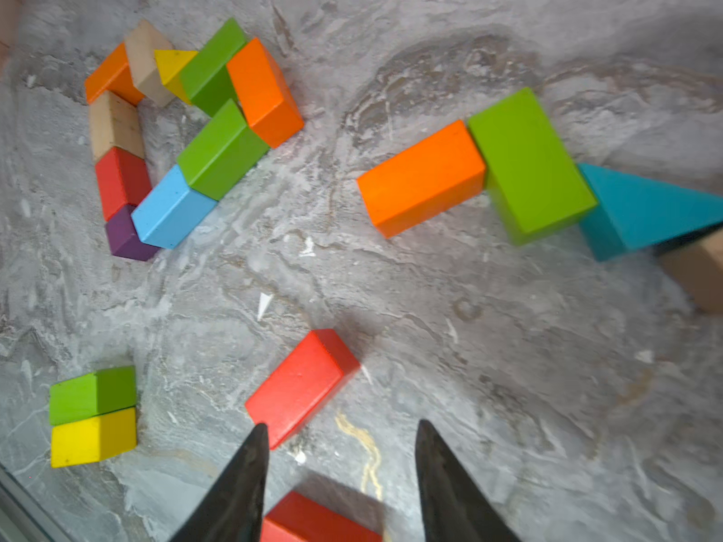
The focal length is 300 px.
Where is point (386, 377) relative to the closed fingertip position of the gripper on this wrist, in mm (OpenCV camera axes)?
(19, 8, 82)

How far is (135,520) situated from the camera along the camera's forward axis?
22.4 centimetres

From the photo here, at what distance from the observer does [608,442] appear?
14.3 centimetres

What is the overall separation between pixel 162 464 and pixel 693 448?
0.308 metres

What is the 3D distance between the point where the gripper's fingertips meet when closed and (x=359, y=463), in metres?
0.097

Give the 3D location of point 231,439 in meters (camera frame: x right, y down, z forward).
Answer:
(-0.090, 0.108, 0.205)

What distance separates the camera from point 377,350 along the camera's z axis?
0.595 feet

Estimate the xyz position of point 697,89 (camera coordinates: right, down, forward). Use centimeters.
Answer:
(15.7, -7.9, 15.0)

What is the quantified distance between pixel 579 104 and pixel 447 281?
11.0 centimetres

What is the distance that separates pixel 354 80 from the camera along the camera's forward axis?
8.33 inches

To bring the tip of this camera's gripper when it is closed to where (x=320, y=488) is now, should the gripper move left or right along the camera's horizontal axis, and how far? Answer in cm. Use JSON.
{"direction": "left", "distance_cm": 2.0}

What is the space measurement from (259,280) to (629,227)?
0.203 meters

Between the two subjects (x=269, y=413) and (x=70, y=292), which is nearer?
(x=269, y=413)

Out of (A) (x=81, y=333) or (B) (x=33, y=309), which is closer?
(A) (x=81, y=333)

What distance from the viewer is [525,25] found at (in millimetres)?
179

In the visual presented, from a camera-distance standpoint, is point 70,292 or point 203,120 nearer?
point 203,120

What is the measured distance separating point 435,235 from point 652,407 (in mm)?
119

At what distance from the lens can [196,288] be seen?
23.3 cm

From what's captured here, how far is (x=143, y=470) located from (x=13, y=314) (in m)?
0.257

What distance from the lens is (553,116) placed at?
16.8 centimetres

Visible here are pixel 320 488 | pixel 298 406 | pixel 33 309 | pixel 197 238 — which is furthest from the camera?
pixel 33 309

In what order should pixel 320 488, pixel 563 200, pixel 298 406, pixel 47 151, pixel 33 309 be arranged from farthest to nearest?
pixel 47 151, pixel 33 309, pixel 320 488, pixel 298 406, pixel 563 200

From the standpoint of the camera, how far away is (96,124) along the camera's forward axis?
26.2 centimetres

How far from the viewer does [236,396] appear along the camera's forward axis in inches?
8.21

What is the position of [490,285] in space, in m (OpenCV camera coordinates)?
(0.068, 0.007, 0.167)

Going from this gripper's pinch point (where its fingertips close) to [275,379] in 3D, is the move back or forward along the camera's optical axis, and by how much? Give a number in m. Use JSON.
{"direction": "forward", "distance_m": 0.071}

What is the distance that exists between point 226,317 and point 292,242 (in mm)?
73
